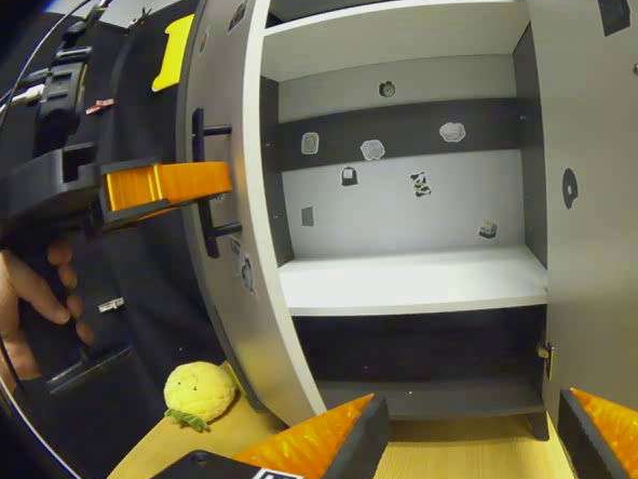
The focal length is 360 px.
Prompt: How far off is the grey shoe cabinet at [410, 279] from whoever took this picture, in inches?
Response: 19.9 inches

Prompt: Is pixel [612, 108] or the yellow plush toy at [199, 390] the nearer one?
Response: Pixel [612, 108]

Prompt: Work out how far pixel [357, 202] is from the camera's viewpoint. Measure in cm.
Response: 68.6 centimeters

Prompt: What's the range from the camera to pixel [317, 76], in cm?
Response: 66.3 centimeters

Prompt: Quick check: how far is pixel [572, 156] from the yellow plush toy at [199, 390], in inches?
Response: 30.9 inches

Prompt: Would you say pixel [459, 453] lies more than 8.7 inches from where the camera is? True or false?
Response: True

